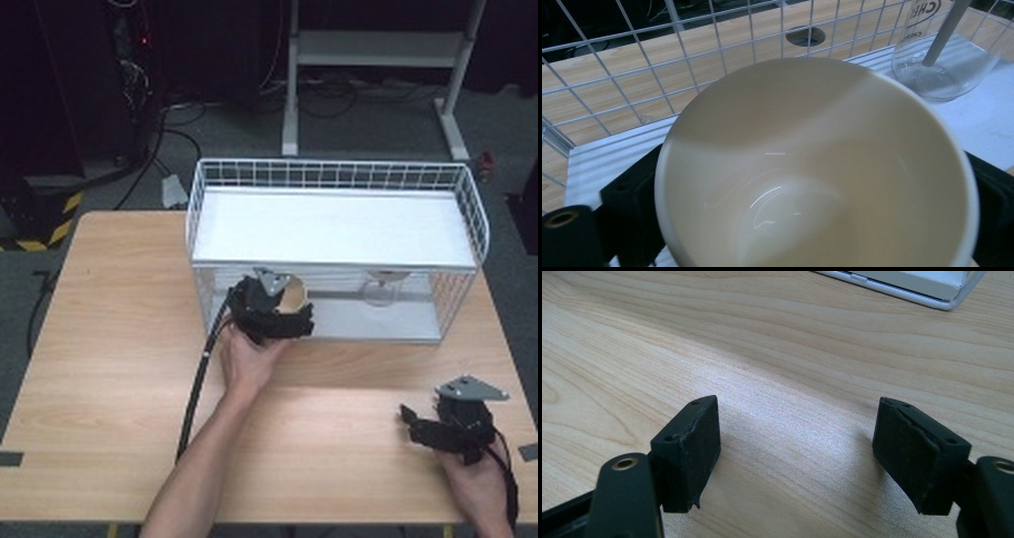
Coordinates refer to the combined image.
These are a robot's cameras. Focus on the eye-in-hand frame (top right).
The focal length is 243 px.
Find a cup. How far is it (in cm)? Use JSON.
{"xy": [815, 167], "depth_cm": 11.7}
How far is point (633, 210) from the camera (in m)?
0.062
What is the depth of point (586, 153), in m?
0.177
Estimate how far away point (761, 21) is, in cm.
32.0
